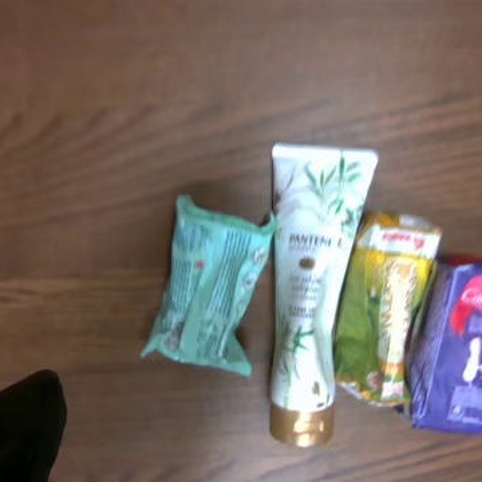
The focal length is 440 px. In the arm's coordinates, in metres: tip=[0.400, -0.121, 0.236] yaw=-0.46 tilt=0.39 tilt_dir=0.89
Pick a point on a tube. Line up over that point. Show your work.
Tube: pixel (323, 174)
Going straight down, the gripper lands at: (255, 266)
Error right in the picture ≈ 0.049 m
Error up in the picture ≈ 0.064 m
Picture right, in the arm's axes = (cos(yaw), sin(yaw)) = (cos(-0.46), sin(-0.46)) = (0.896, -0.444)
Picture up, in the arm's axes = (-sin(yaw), cos(yaw)) = (0.444, 0.896)
Move = error right × picture right + error up × picture up = 0.049 × (0.896, -0.444) + 0.064 × (0.444, 0.896) = (0.072, 0.036) m
Goal = tip + move = (0.400, -0.121) + (0.072, 0.036) = (0.472, -0.085) m
Distance to move = √(0.072² + 0.036²) = 0.080 m
Lined up before moving (within 0.02 m)? 0.080 ≥ 0.02, so no
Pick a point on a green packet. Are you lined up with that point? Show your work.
Green packet: pixel (221, 245)
Going straight down, the gripper lands at: (255, 266)
Error right in the picture ≈ -0.024 m
Error up in the picture ≈ 0.014 m
Picture right, in the arm's axes = (cos(yaw), sin(yaw)) = (cos(-0.46), sin(-0.46)) = (0.896, -0.444)
Picture up, in the arm's axes = (-sin(yaw), cos(yaw)) = (0.444, 0.896)
Move = error right × picture right + error up × picture up = -0.024 × (0.896, -0.444) + 0.014 × (0.444, 0.896) = (-0.015, 0.023) m
Goal = tip + move = (0.400, -0.121) + (-0.015, 0.023) = (0.385, -0.098) m
Distance to move = √((-0.015)² + 0.023²) = 0.027 m
Lined up (within 0.02 m)? 0.027 ≥ 0.02, so no
